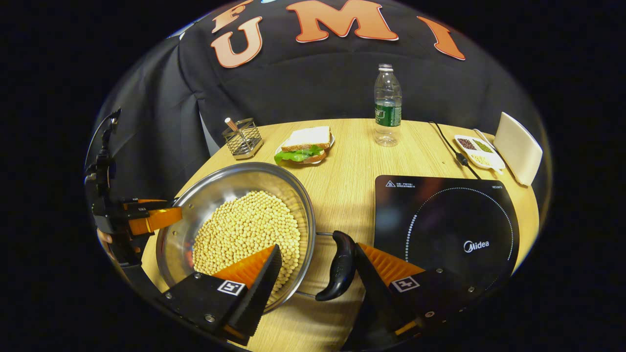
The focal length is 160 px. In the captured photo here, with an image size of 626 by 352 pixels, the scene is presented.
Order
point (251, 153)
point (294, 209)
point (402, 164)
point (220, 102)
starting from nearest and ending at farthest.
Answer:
1. point (294, 209)
2. point (402, 164)
3. point (251, 153)
4. point (220, 102)

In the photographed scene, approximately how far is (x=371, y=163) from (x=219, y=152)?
1.640ft

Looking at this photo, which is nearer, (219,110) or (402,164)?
(402,164)

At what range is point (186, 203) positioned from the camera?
0.199 metres

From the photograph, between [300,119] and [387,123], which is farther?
[300,119]

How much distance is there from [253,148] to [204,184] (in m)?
0.209

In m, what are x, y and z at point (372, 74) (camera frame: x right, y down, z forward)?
(0.191, -0.401, 0.385)

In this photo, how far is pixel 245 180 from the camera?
0.245m

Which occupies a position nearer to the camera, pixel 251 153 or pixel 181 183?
pixel 251 153

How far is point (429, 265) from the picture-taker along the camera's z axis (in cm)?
9.9

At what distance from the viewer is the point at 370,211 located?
8.51 inches

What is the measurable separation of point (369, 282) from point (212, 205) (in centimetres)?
27.3

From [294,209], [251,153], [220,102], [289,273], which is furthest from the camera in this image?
[220,102]

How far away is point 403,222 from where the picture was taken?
0.476ft

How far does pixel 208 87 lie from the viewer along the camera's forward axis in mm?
449

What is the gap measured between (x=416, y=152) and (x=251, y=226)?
36.9 centimetres

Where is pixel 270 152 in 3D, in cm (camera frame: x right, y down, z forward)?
(-12.1, -8.5, 40.9)

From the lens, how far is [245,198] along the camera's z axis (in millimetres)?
250

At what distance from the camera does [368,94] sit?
0.456 meters

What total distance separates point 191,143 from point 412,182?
0.931 m

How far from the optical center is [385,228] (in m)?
0.146

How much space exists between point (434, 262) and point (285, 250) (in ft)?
0.559

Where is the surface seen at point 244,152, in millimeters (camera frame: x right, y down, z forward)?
(-193, -86, 394)
